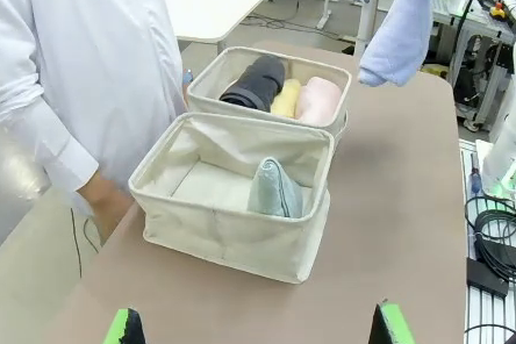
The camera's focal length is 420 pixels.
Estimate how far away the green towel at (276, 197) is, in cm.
57.4
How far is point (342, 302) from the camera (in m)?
0.609
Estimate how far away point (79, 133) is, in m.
0.724
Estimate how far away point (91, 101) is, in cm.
71.0
